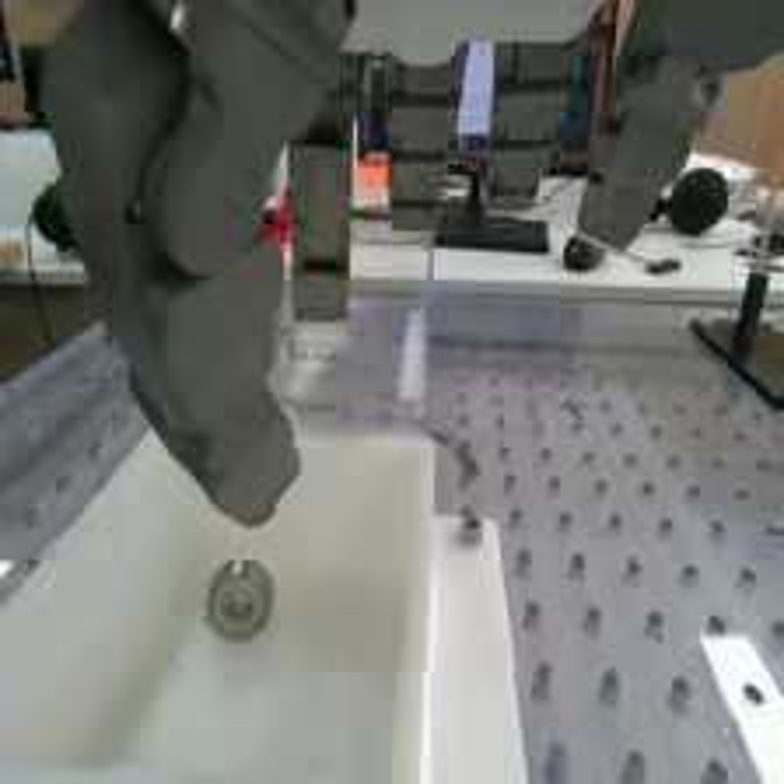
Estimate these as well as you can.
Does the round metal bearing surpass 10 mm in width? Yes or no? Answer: Yes.
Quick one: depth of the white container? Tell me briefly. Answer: Its depth is about 176 mm.
